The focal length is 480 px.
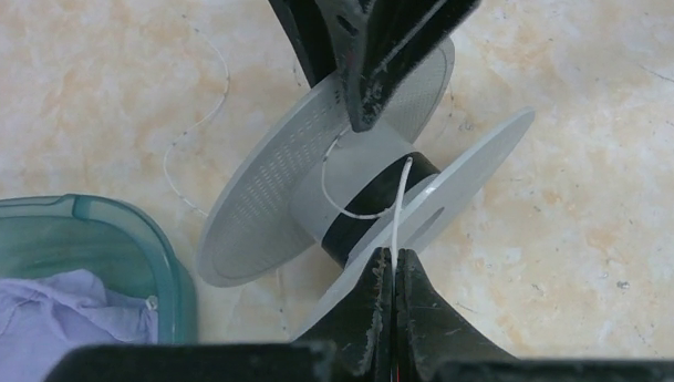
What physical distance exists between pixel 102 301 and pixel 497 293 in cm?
28.7

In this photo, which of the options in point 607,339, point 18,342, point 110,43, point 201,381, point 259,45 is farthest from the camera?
point 110,43

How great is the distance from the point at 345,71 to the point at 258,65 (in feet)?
0.885

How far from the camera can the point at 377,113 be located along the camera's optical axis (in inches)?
8.14

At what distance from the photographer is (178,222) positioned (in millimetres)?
423

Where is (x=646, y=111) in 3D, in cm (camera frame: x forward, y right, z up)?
(35.5, 24.8, 6.4)

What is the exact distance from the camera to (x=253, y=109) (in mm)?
428

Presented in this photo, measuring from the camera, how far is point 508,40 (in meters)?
0.390

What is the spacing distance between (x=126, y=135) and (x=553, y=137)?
36.8cm

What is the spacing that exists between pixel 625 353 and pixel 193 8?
0.468 m

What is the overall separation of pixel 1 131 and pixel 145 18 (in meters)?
0.168

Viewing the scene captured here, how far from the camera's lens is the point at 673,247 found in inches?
13.12

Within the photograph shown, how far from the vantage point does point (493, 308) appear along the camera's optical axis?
0.354 m

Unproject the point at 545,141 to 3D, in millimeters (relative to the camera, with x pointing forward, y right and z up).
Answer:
(369, 168, 40)

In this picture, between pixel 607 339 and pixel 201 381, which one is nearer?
pixel 201 381

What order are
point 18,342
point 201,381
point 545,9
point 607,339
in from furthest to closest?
point 545,9, point 18,342, point 607,339, point 201,381

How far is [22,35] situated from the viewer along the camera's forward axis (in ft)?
1.618

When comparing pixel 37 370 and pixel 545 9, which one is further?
pixel 545 9

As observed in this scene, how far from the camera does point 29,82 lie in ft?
1.579

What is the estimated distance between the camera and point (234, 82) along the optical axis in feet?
1.433

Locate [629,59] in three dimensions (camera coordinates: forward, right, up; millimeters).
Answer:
(366, 239, 109)

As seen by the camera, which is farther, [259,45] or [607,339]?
[259,45]

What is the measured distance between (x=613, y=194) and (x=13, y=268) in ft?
1.644
